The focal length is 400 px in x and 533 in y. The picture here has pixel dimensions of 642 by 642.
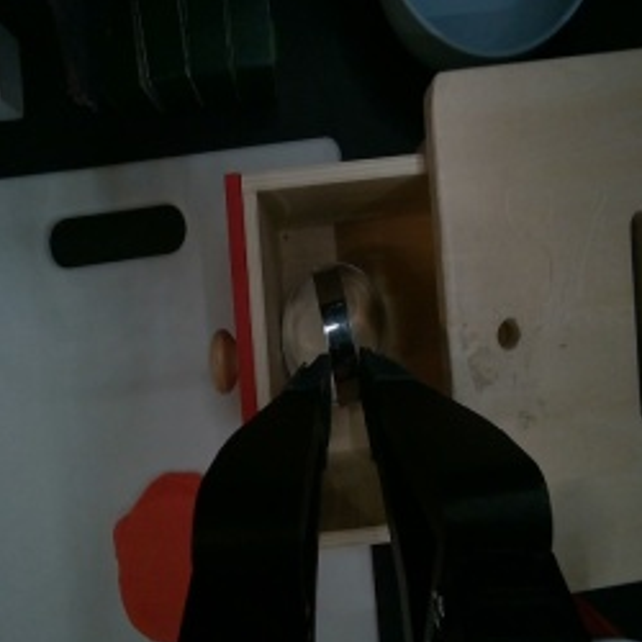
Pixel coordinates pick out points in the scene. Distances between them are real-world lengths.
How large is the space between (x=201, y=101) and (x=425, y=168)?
15.9 cm

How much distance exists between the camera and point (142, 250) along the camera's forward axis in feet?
0.845

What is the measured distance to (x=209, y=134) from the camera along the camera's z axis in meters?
0.259

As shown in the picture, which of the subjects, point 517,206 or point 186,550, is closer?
point 517,206

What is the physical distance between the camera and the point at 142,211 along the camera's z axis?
0.258m

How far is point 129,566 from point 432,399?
0.787 feet

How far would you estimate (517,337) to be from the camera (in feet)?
0.476

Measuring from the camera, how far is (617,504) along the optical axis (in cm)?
14.7

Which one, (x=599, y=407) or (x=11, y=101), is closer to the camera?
(x=599, y=407)

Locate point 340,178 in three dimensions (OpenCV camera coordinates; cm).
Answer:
(0.8, -4.3, 16.1)

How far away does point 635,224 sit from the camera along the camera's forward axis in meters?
0.148

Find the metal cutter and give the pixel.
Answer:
(332, 317)

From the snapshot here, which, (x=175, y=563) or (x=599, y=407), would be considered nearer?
(x=599, y=407)

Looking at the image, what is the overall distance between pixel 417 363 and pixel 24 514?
26.3 centimetres

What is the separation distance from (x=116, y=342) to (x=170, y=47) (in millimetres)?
138

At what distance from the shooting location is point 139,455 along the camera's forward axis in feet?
0.846

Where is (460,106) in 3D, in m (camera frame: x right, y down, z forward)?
(0.051, -0.058, 0.144)

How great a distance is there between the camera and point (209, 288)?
0.259m
